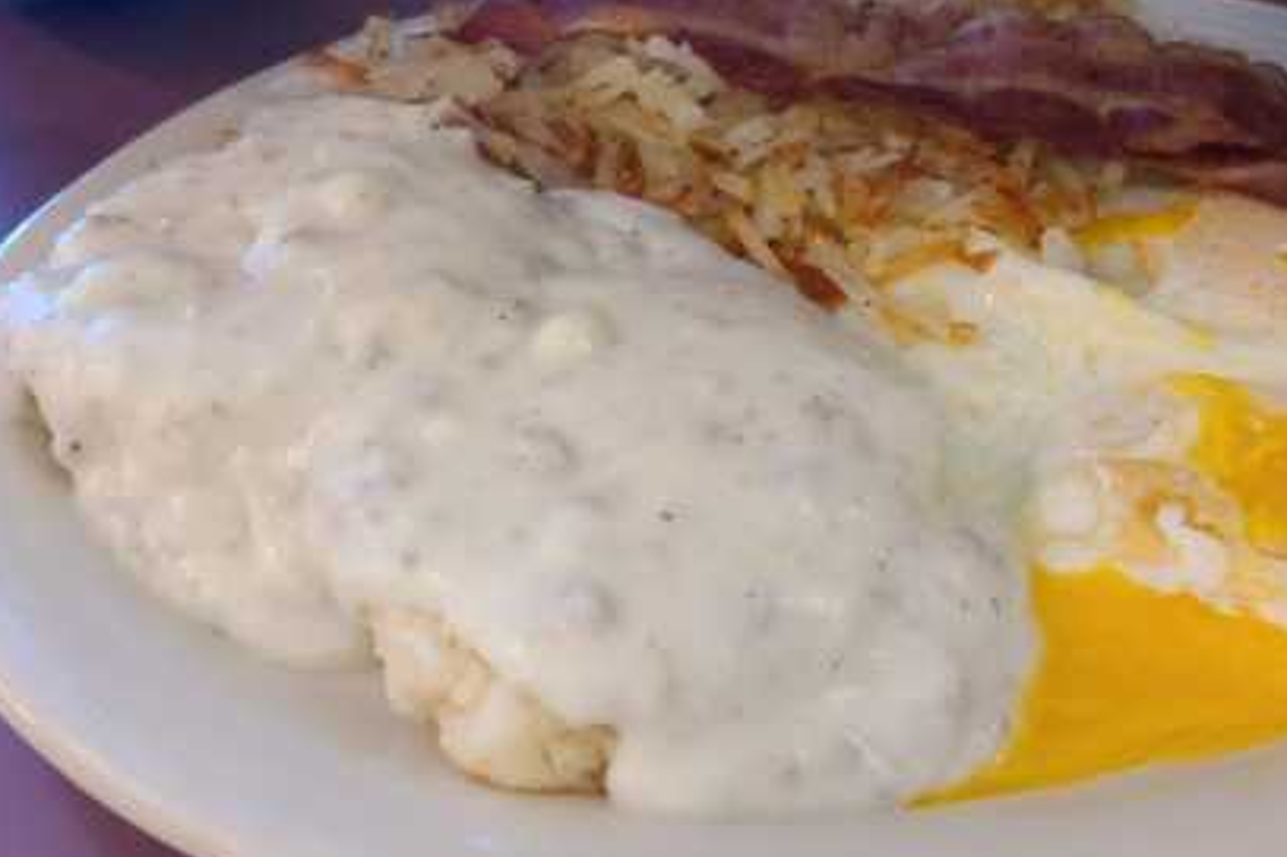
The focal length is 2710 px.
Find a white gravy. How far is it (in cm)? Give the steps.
Position in the image: (523, 460)
Edge pixels: (58, 251), (1016, 668)
Size in the image = √((1016 − 58)² + (668 − 251)²) = 1045 px
True size ≈ 15.4 cm
Distance from the camera = focal length × true size ÷ size in the image = 2710 × 15.4 ÷ 1045 = 39.9 cm
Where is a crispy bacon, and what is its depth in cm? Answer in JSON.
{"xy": [994, 74], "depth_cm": 48.1}
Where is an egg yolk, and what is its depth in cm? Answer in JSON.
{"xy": [1158, 684], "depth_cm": 38.1}
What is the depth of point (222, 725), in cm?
36.9
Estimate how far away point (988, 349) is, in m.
0.44
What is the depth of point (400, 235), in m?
0.43
